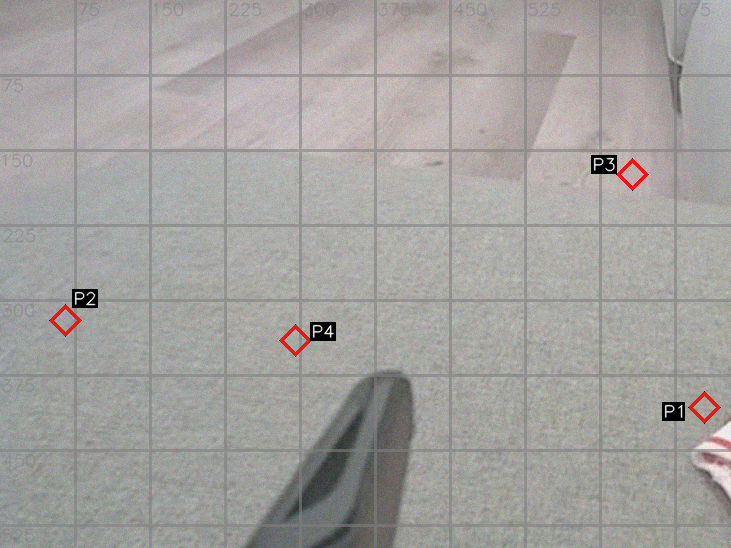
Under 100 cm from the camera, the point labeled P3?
No.
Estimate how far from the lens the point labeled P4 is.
31.6 cm.
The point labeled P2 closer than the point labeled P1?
No.
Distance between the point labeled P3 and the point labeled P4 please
123.3 cm.
